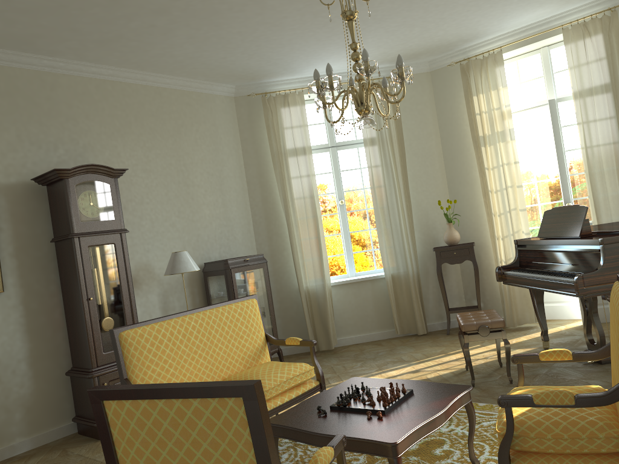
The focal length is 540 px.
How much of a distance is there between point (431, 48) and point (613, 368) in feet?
16.8

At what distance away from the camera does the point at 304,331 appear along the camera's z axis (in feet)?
23.3

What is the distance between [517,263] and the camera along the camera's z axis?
218 inches

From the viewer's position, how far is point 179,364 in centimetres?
376

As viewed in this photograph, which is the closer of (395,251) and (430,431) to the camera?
(430,431)

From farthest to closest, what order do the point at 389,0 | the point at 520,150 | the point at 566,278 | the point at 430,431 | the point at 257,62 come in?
the point at 520,150, the point at 257,62, the point at 389,0, the point at 566,278, the point at 430,431

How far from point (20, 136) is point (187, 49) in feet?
5.98

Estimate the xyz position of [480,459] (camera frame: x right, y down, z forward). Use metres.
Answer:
(1.04, 1.38, 3.25)

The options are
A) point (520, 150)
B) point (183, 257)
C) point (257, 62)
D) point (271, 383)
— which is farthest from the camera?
point (520, 150)

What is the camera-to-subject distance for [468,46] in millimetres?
6821

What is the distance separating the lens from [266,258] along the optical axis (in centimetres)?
710

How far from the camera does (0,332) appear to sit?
15.4 ft

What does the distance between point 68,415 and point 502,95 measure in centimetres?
596

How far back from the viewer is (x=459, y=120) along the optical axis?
710 centimetres

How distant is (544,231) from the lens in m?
5.12

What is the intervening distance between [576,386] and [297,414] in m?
1.48

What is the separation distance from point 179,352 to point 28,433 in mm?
2085

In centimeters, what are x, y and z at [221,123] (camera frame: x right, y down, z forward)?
(-113, -140, 690)

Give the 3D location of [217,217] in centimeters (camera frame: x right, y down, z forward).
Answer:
(-115, -18, 667)

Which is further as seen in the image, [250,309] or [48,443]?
[48,443]

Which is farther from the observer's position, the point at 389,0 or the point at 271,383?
the point at 389,0

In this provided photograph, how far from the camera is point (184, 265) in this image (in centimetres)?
552

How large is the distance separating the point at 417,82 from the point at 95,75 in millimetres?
4093
